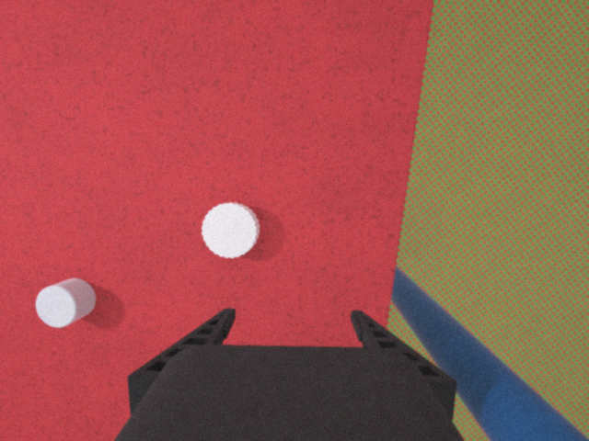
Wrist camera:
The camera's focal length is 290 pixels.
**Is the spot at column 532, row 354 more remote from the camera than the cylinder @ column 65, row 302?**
yes

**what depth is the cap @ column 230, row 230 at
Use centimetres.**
26.7 centimetres

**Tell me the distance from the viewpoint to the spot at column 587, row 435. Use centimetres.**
120.2 centimetres

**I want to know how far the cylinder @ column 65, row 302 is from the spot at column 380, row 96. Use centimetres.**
35.2 centimetres

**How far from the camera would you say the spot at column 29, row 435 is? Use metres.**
0.323 metres

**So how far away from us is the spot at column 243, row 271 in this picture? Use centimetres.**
28.8 centimetres

